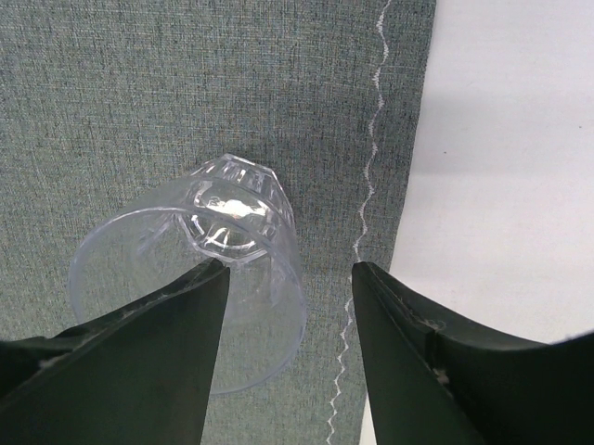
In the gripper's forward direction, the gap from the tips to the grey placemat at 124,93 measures 8 cm.
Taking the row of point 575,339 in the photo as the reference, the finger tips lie above it.
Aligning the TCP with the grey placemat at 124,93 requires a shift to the left.
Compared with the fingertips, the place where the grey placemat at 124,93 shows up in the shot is higher.
